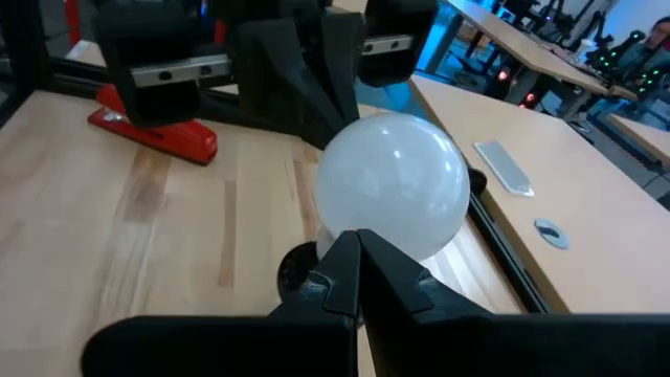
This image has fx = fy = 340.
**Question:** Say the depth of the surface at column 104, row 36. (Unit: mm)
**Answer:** 145 mm

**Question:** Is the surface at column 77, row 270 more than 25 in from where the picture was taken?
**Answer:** No

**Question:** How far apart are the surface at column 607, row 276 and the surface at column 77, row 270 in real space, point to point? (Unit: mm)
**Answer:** 840 mm

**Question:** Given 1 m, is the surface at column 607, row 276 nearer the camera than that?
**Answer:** Yes

